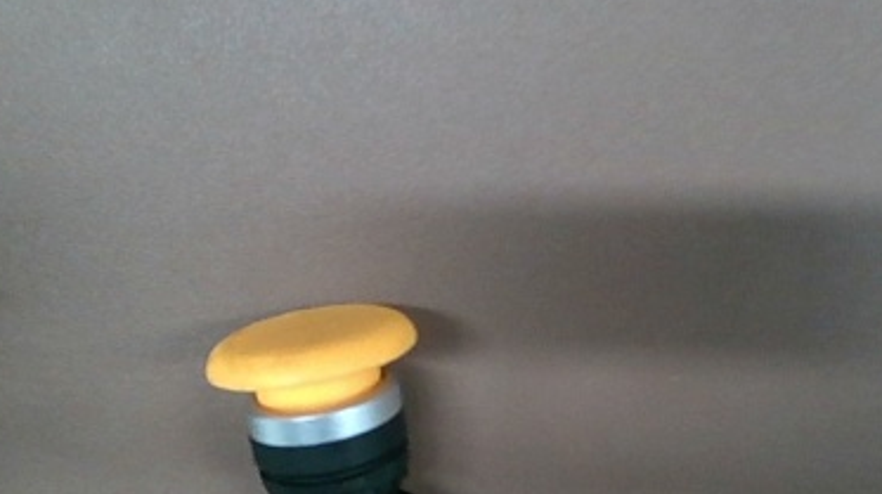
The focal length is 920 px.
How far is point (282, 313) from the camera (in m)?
0.19
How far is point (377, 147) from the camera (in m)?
0.18
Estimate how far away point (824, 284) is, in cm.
17.8
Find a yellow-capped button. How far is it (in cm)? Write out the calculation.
Position in the image: (318, 360)
Edges: (209, 377), (414, 343)
Span in pixels = sqrt((414 - 209)^2 + (377 - 343)^2) = 208 px
Real span: about 3.7 cm
Depth = focal length * real span / span in pixels = 920 * 3.7 / 208 = 16.4 cm
